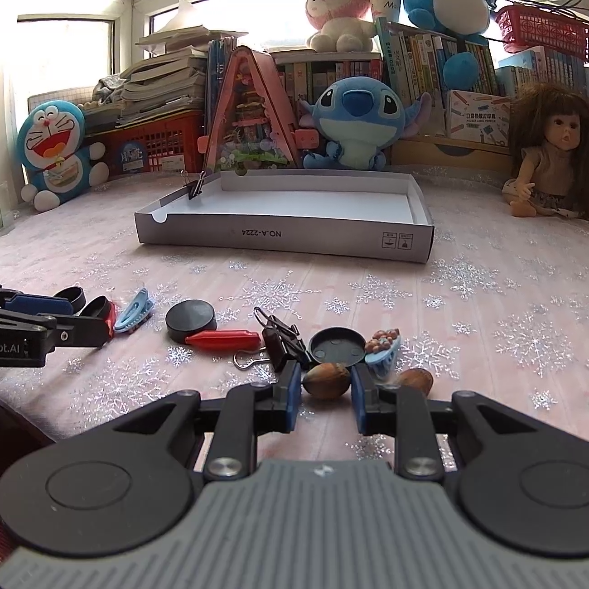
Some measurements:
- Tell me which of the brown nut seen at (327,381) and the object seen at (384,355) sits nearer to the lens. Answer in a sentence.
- Weighing the brown nut seen at (327,381) against the object seen at (384,355) for camera distance, the nearer is the brown nut.
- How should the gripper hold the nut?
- Close the jaws gently around its middle, since a smooth, rounded nut can slip out.
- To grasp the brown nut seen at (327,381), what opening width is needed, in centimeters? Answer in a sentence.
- In reality, the brown nut seen at (327,381) is 2.0 cm wide.
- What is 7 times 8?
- 7 times 8 is 56.
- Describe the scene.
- A gripper reaches over a table with a pale snowflake-patterned cover, where nuts, clips and round black pieces lie scattered. A shallow open box sits behind them. Plush toys, a doll and many books line the back.
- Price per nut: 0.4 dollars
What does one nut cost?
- One nut costs 0.4 dollars.
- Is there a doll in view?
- Yes, a doll with long brown hair sits on the right.
